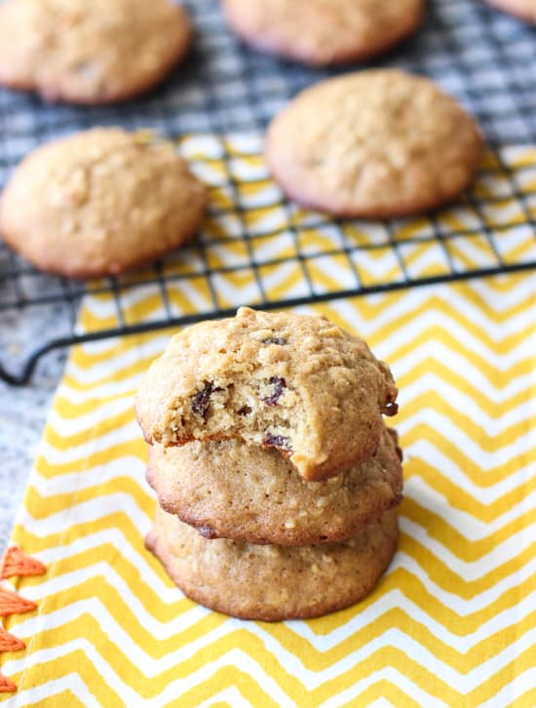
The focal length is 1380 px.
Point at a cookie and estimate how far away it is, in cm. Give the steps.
Pixel: (271, 389)
Edge pixels: (144, 377), (396, 405)
Span in the image = √((396 - 144)² + (405 - 377)²) = 254 px
Real span ≈ 6.6 cm
Distance = focal length × real span / span in the image = 1380 × 6.6 / 254 = 35.9 cm
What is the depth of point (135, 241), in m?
0.49
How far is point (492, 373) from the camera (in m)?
0.46
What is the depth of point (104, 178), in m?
0.50
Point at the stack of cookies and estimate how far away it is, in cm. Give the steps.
Pixel: (271, 463)
Edge pixels: (248, 308), (294, 615)
Span in the image = √((294 - 248)² + (615 - 308)²) = 310 px
Real span ≈ 8.3 cm
Distance = focal length × real span / span in the image = 1380 × 8.3 / 310 = 36.9 cm
